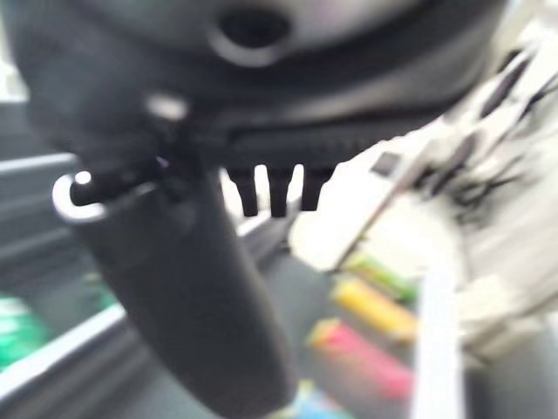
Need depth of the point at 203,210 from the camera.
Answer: It's roughly 6 centimetres from the lens.
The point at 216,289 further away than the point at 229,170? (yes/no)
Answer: No
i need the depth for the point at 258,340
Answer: Somewhere near 8 centimetres.
